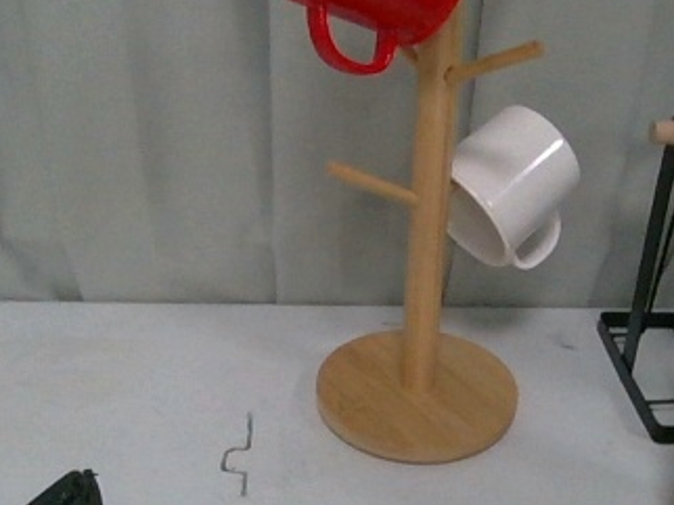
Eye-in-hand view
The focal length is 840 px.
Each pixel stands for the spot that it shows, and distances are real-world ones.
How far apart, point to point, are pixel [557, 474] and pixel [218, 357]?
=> Around 9.3 inches.
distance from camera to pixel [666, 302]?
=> 23.6 inches or so.
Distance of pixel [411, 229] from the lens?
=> 18.4 inches or so.
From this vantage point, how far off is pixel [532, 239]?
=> Depth: 20.2 inches.
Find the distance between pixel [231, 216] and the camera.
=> 22.7 inches or so.
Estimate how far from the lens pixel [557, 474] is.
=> The depth is 18.5 inches.
